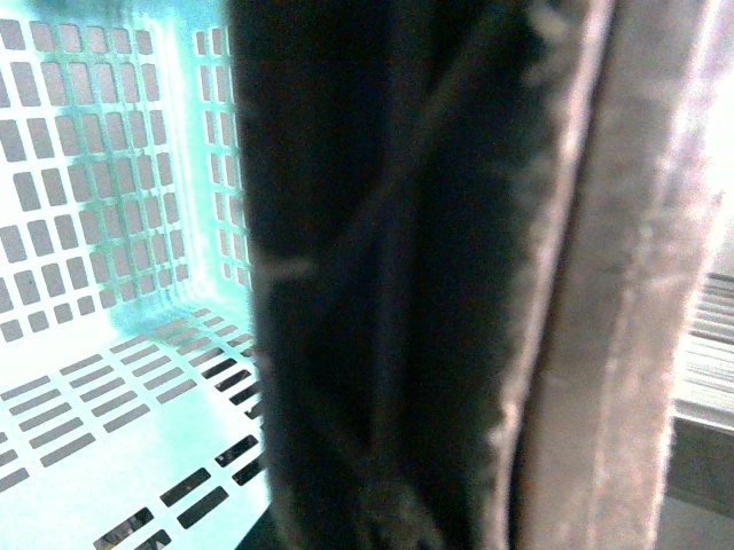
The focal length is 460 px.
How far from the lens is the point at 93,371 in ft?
0.895

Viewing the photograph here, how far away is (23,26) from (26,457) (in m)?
0.213

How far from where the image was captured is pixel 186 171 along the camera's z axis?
0.305 meters

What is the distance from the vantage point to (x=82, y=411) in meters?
0.246

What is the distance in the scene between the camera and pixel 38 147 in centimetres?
24.2

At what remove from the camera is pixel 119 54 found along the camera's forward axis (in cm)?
26.0

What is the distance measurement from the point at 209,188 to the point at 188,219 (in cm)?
2.8

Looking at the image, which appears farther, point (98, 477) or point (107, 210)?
point (107, 210)

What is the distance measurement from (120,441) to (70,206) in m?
0.137

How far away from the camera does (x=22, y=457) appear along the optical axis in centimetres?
22.2

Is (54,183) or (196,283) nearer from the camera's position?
(54,183)

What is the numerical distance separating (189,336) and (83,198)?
10.6 centimetres

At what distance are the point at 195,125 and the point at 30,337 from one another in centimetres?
16.1

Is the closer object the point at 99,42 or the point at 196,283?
the point at 99,42

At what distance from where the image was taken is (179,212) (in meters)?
0.314

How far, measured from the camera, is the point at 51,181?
251mm

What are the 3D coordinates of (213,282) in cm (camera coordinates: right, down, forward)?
(-11.0, 0.1, 33.1)

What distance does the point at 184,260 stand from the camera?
327mm

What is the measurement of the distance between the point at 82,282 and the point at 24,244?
0.039 metres

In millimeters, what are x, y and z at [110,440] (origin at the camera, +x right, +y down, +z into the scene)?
(-130, 81, 231)

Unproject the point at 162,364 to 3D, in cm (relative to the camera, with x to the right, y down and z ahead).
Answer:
(-12.5, 5.1, 28.0)
